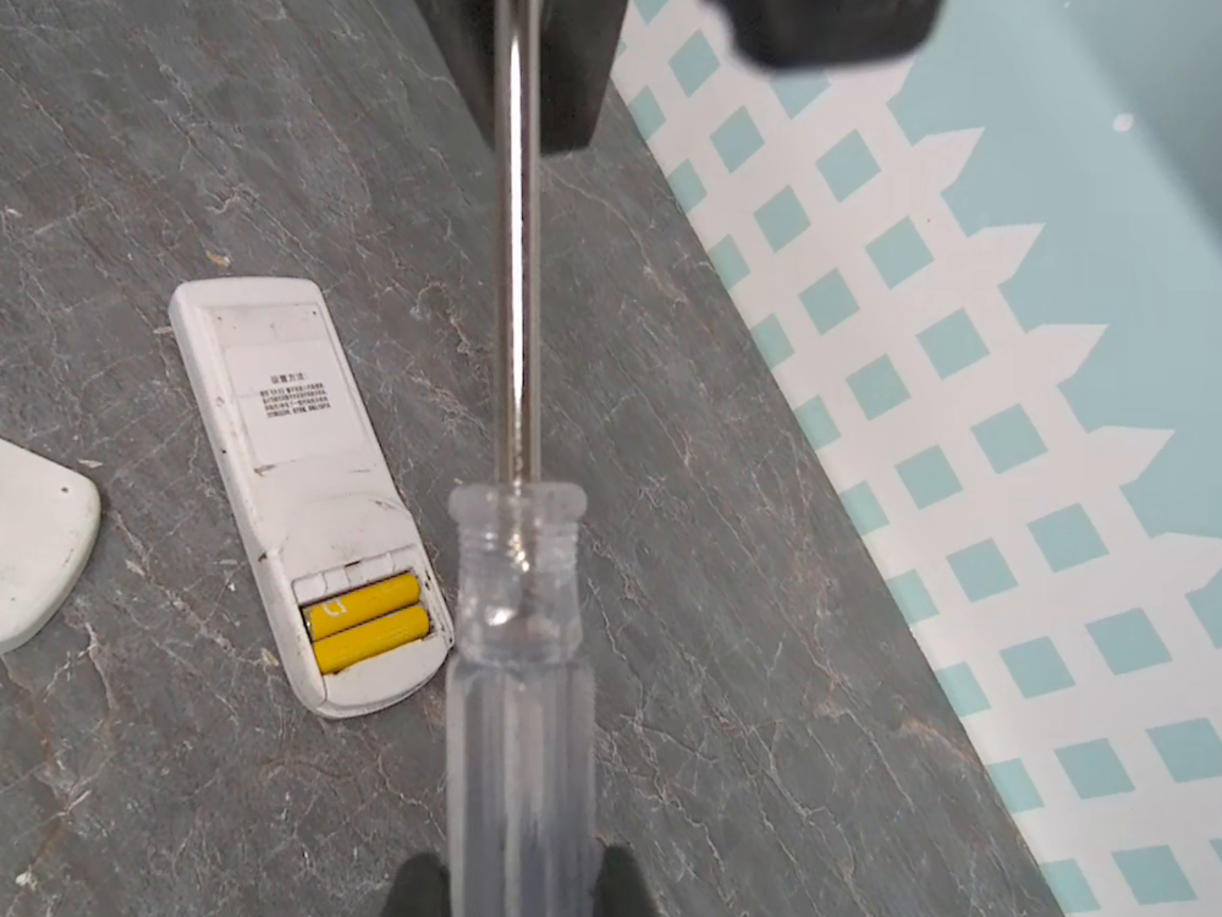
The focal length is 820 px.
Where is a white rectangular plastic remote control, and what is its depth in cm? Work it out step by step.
Position in the image: (359, 615)
Opposite edges: (231, 279), (390, 702)
Size in pixels = √((390 - 231)² + (702 - 279)²) = 452 px
Actual size ≈ 14.6 cm
Distance from the camera = focal length · actual size / size in pixels = 820 · 14.6 / 452 = 26.5 cm
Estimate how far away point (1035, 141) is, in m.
0.444
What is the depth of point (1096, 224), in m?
0.432
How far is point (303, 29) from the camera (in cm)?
39.3
